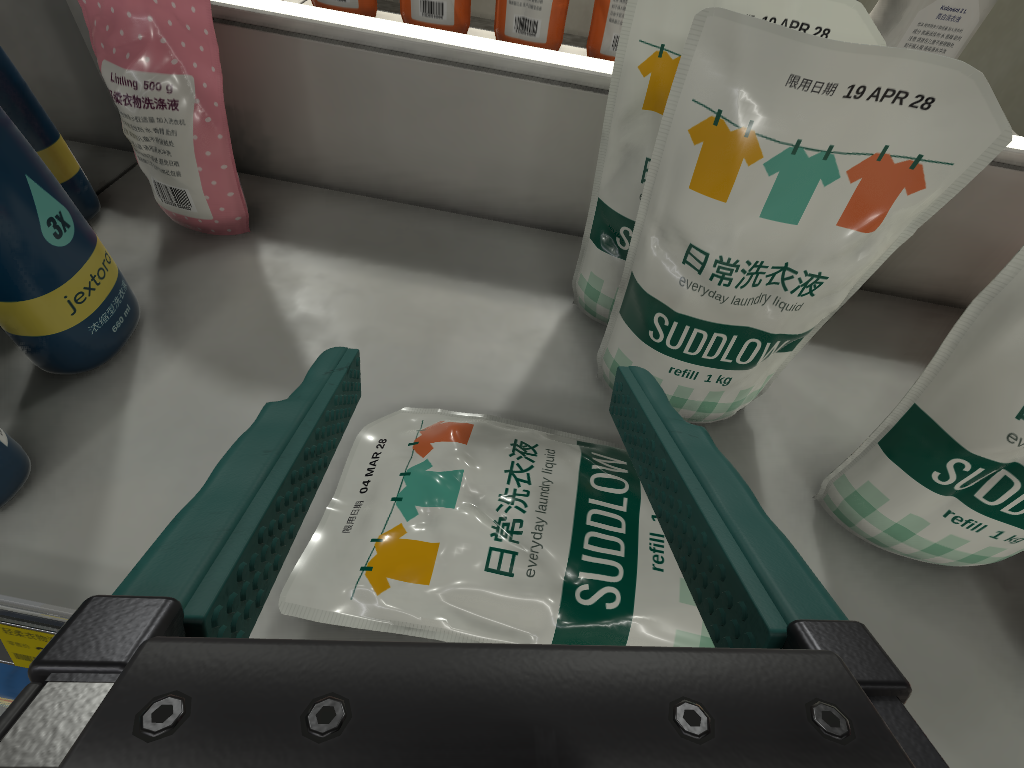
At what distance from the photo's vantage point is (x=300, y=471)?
0.11m

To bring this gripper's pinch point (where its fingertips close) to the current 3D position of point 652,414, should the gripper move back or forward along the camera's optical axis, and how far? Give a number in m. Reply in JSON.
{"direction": "back", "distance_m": 0.029}

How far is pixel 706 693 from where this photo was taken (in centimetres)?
5.7

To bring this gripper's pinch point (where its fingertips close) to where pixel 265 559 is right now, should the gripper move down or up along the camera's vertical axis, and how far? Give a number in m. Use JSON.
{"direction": "down", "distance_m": 0.032}

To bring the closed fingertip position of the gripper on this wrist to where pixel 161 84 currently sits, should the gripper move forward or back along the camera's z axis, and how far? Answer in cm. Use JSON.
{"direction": "forward", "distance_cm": 26.2}

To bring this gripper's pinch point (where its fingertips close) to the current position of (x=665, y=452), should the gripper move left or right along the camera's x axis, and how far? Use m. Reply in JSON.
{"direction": "right", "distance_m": 0.044}

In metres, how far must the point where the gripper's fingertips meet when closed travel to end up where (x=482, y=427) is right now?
0.19

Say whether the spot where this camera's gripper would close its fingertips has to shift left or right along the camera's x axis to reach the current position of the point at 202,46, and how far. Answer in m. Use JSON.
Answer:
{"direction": "left", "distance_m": 0.243}

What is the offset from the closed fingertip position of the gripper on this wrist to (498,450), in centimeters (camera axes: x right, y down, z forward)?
(-0.1, 4.4, 16.6)

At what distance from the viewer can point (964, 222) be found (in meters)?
0.53

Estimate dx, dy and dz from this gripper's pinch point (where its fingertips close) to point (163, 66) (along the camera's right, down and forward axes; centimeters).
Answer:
(-27.8, -25.9, 25.9)

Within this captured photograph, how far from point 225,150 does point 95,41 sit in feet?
0.39

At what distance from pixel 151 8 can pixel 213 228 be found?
0.18m

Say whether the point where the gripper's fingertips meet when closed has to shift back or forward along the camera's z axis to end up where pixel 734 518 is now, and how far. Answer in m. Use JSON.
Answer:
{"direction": "back", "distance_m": 0.068}

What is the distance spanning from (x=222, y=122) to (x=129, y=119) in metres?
0.07

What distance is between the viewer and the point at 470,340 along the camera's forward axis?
1.558 feet

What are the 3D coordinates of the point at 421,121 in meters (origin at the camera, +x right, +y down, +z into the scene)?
(-0.093, -0.269, 0.533)

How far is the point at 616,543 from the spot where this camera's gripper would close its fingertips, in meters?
0.18

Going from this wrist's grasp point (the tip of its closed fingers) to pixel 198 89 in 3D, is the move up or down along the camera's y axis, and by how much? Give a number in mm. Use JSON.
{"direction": "up", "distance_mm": 248}

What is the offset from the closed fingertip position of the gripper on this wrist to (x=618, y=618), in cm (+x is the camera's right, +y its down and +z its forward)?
(6.5, 12.8, 11.4)
